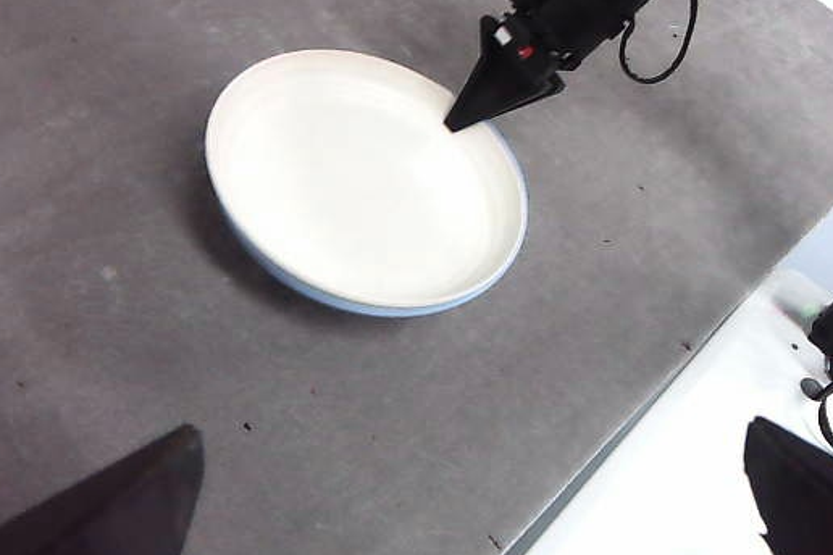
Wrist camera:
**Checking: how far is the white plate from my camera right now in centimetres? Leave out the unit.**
51.3

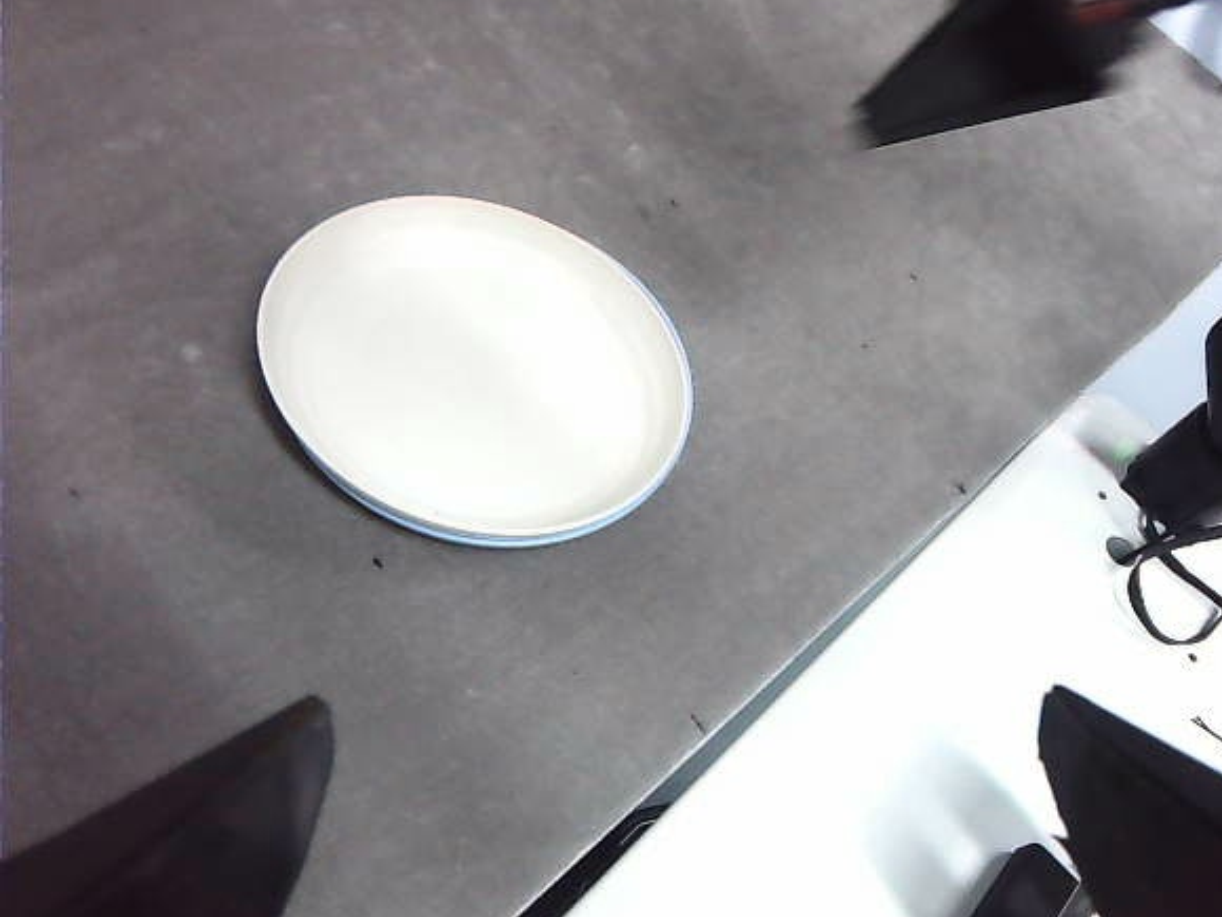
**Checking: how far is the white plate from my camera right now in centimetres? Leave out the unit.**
48.4

